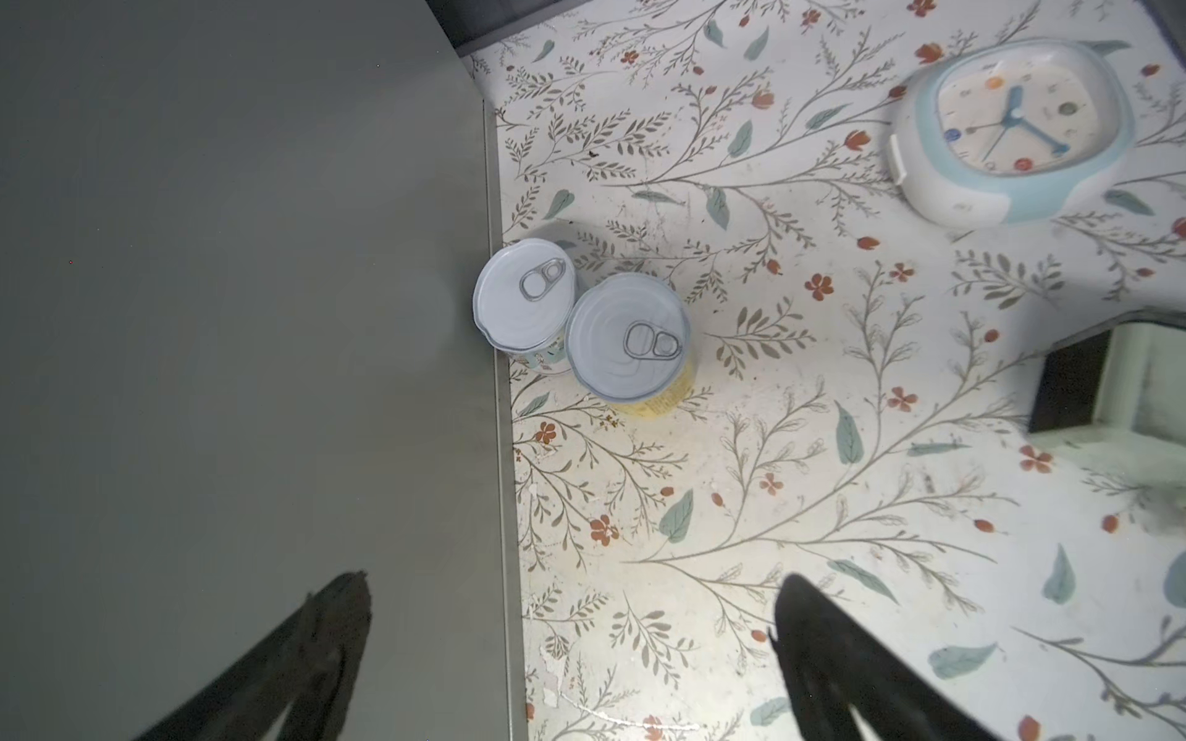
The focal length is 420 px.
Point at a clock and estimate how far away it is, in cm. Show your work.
Position in the image: (1010, 134)
Edge pixels: (985, 51), (1033, 219)
Span in pixels = √((1033 − 985)² + (219 − 51)²) = 175 px
True span ≈ 10.2 cm
Depth = focal length × true span ÷ span in pixels = 420 × 10.2 ÷ 175 = 24.5 cm
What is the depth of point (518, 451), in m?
0.31
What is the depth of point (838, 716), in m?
0.08
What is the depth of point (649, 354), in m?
0.24
